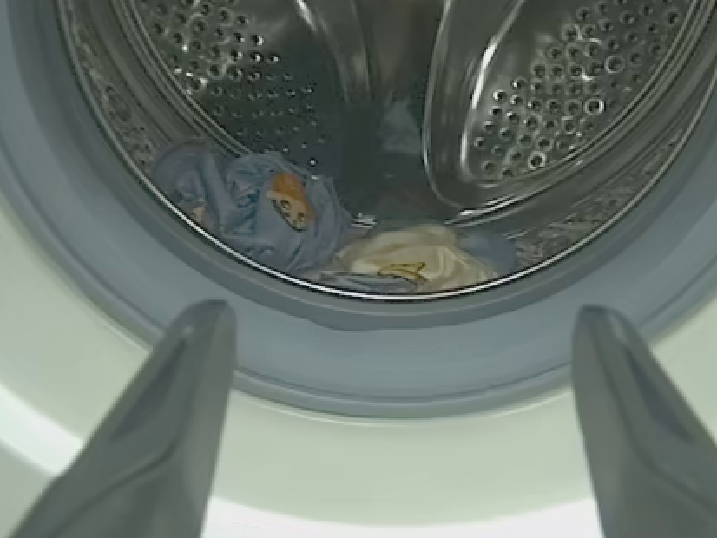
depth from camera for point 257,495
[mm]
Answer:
433 mm
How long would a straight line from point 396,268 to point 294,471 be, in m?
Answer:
0.126 m
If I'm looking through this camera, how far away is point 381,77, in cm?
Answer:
69.7 cm
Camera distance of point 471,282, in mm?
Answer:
440 mm
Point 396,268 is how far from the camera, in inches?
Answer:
19.0 in
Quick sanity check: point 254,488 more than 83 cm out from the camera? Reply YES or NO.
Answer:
NO
